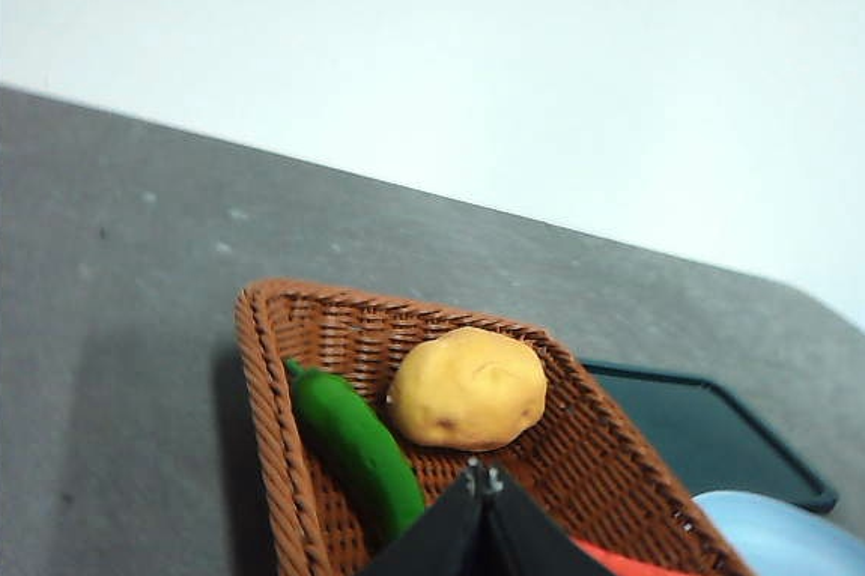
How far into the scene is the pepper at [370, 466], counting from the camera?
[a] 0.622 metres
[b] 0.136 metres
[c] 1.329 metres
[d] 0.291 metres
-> d
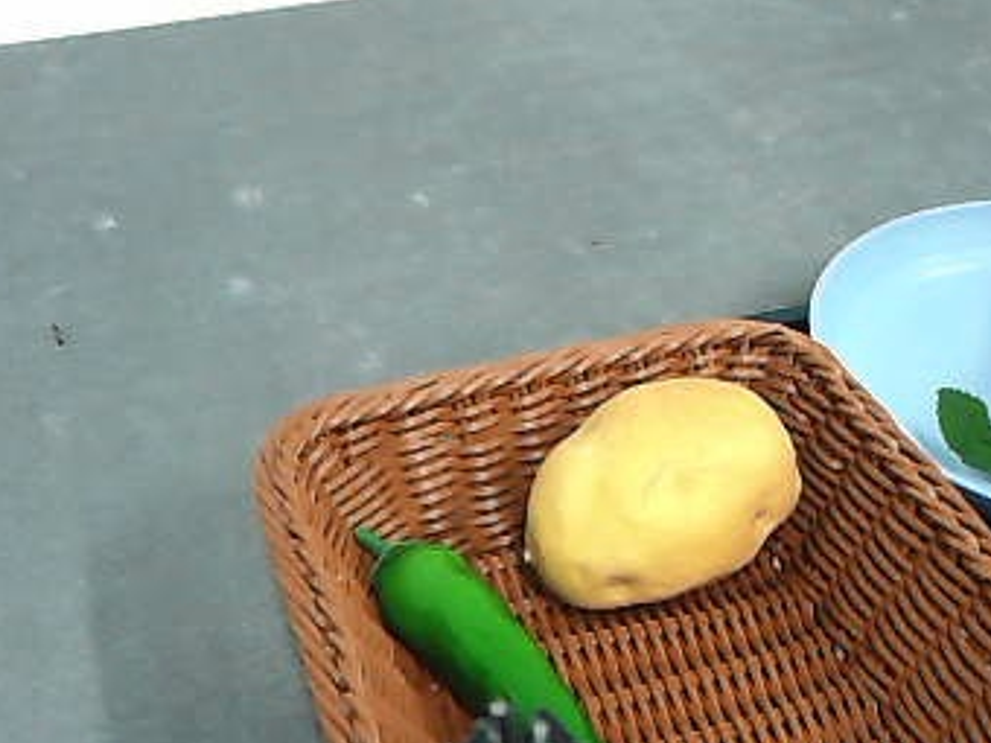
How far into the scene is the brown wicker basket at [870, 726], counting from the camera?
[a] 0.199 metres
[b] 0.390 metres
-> b
